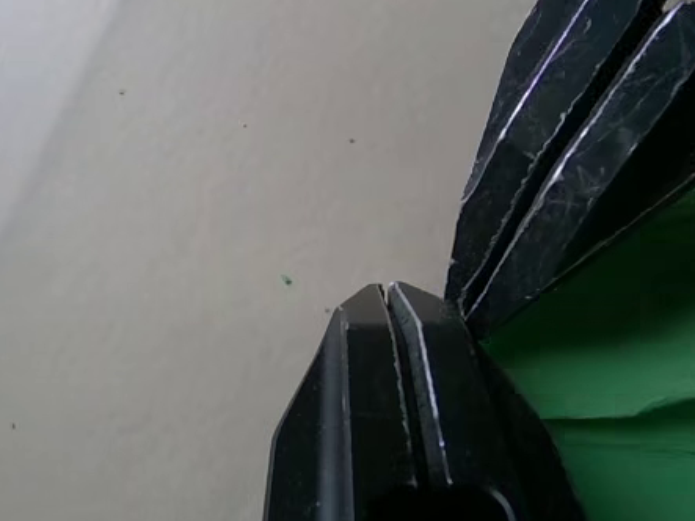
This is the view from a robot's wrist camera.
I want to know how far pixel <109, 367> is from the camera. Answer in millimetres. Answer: Roughly 104 mm.
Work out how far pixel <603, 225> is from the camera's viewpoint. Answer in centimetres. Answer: That's 7.8 cm.
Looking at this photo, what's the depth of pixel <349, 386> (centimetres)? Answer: Approximately 6.7 cm.
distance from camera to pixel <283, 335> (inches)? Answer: Depth: 4.0 in.
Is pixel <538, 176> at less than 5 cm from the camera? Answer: No
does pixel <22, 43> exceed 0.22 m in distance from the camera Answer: No
